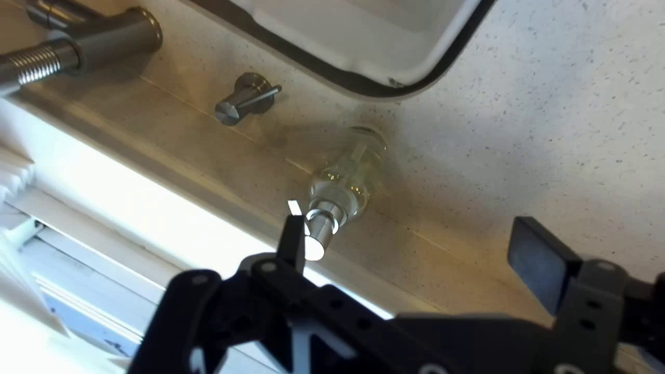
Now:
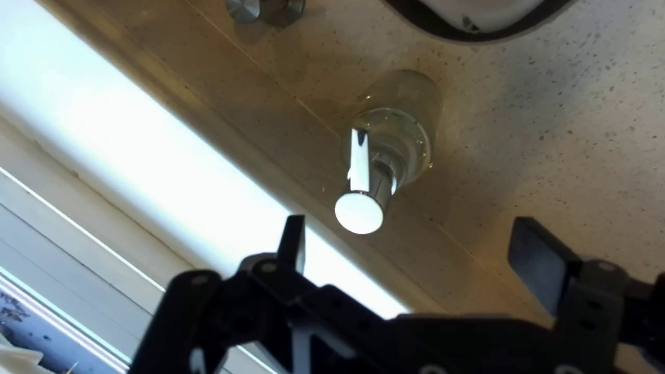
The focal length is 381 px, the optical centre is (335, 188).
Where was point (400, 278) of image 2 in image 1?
[374, 281]
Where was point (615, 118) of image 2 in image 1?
[516, 132]
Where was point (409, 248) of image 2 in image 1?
[386, 256]
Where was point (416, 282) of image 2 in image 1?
[391, 282]
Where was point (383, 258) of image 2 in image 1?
[360, 269]
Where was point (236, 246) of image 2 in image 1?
hidden
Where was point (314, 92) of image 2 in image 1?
[296, 152]
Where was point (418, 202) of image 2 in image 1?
[395, 217]
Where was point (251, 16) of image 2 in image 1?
[234, 119]
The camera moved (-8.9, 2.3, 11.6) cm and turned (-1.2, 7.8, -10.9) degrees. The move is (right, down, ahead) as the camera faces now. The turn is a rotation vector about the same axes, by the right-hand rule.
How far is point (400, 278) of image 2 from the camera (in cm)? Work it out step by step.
Same point in image 1: (374, 281)
Lens distortion: small
Corrected for the turn = (374, 281) rotated by (1.2, -7.8, 10.9) degrees = (305, 273)
Shift in x = 305 - 400 = -95 px
Pixels from centre = 305 - 335 = -30 px
Depth = (focal length * move right - pixels from centre * move ahead) / shift = (381 * (-8.9) - (-30) * 11.6) / (-95) = (-3390.9 - (-348)) / (-95) = -3042.9 / (-95) = 32.0 cm
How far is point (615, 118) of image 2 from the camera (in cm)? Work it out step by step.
Same point in image 1: (516, 132)
Lens distortion: small
Corrected for the turn = (516, 132) rotated by (1.2, -7.8, 10.9) degrees = (464, 156)
Shift in x = 464 - 615 = -151 px
Pixels from centre = 464 - 335 = 129 px
Depth = (focal length * move right - pixels from centre * move ahead) / shift = (381 * (-8.9) - 129 * 11.6) / (-151) = (-3390.9 - 1496.4) / (-151) = -4887.3 / (-151) = 32.4 cm
